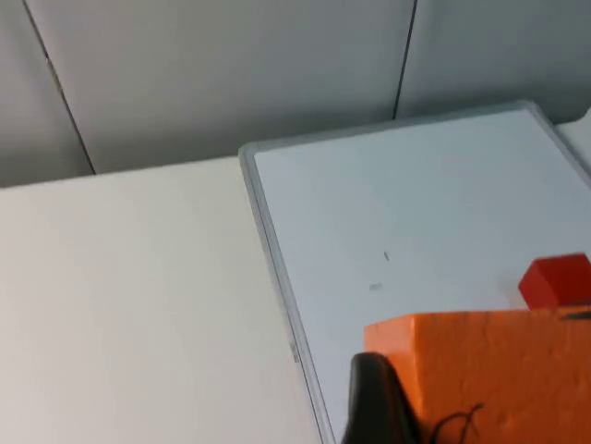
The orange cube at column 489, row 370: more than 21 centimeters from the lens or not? No.
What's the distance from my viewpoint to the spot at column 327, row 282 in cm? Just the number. 56.8
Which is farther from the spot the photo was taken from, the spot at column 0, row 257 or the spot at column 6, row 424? spot at column 0, row 257
